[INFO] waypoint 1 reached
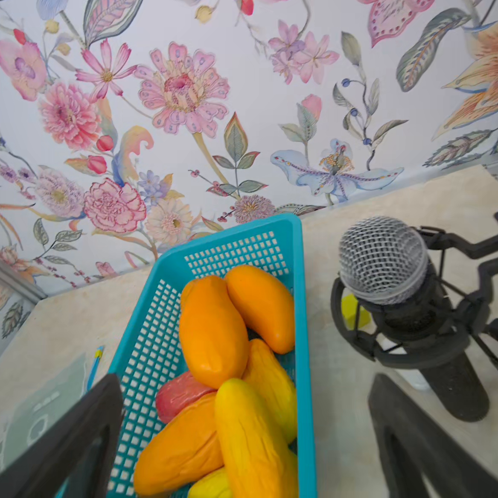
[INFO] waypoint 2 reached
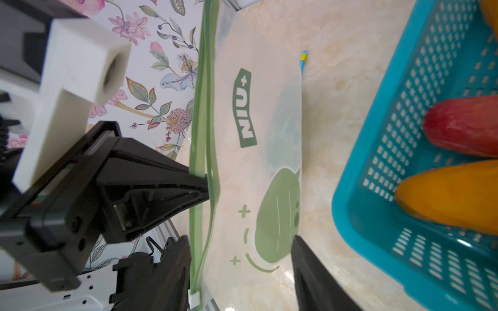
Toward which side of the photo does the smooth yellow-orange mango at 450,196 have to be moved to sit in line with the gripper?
Left
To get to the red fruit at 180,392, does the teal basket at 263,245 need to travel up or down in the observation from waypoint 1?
Down
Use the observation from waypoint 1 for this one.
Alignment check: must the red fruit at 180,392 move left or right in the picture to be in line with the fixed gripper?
Right
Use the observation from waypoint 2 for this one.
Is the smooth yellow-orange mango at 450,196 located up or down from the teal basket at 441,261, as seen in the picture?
Up
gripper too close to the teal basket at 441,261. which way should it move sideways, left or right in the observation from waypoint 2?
Left
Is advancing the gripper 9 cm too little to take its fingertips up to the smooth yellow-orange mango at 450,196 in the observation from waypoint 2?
No
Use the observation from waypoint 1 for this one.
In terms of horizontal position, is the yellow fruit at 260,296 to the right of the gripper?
Yes
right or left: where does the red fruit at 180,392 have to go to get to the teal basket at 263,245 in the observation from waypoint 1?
Right
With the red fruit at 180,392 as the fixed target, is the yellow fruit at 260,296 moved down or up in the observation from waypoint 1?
Down
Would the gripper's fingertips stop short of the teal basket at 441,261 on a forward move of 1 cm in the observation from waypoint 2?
Yes
